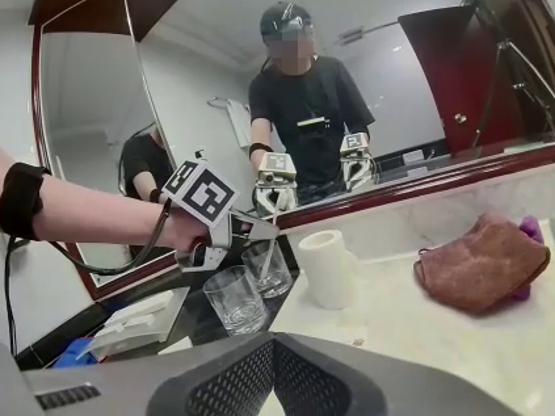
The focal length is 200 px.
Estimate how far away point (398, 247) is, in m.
0.323
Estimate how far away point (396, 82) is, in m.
1.638
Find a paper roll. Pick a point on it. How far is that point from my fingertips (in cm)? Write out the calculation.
Where the fingertips would meet: pixel (262, 324), depth ≈ 10.7 cm
Paper roll: pixel (327, 260), depth ≈ 25.8 cm
Forward = object depth − fingertip depth = 25.8 − 10.7 = 15.1 cm
Right of the fingertips ≈ 7.8 cm
Down from the fingertips ≈ -1.4 cm
Straight-line distance = √(forward² + right² + down²) = √(15.1² + 7.8² + (-1.4)²) = 17.1 cm
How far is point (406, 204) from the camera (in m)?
0.292
